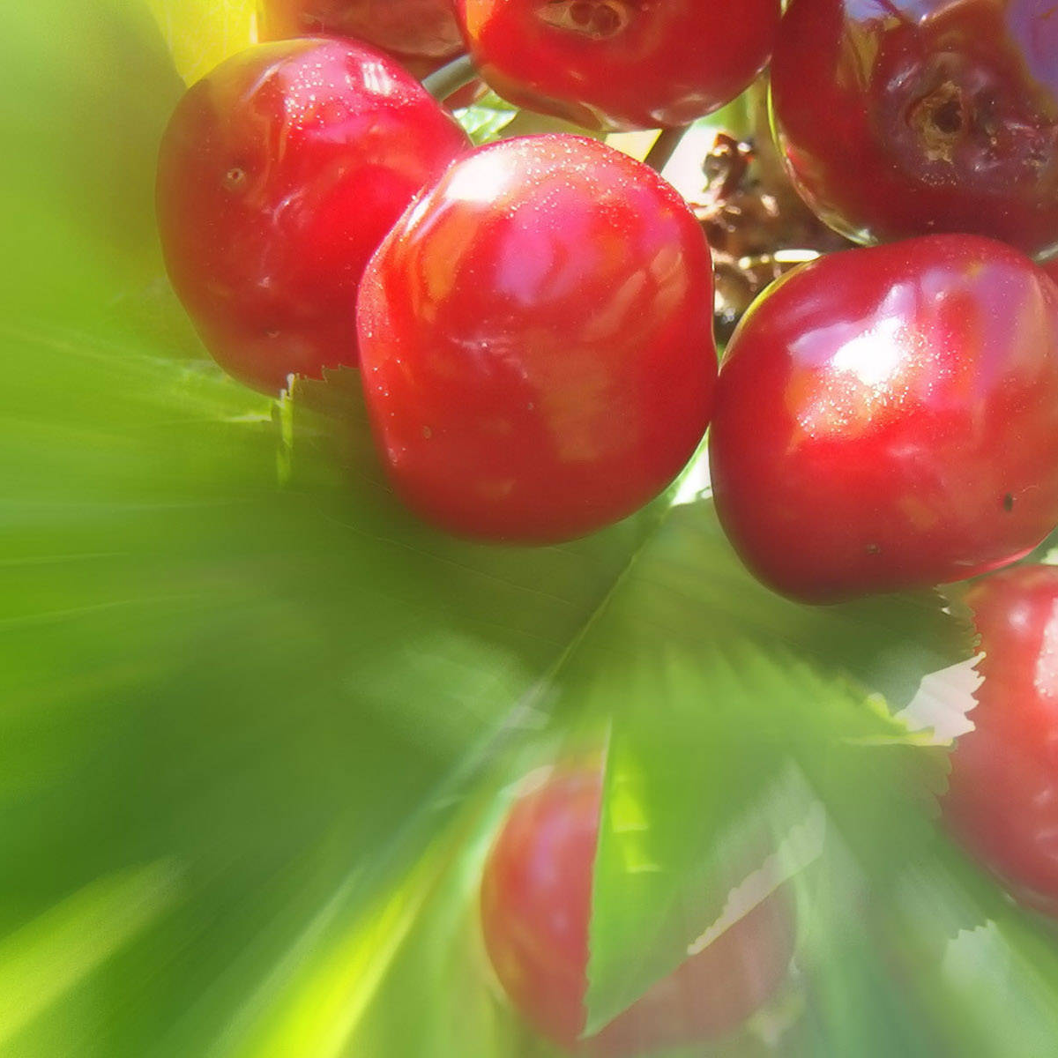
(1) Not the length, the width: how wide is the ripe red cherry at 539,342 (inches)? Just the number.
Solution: 0.9
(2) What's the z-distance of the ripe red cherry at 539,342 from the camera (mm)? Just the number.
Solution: 88
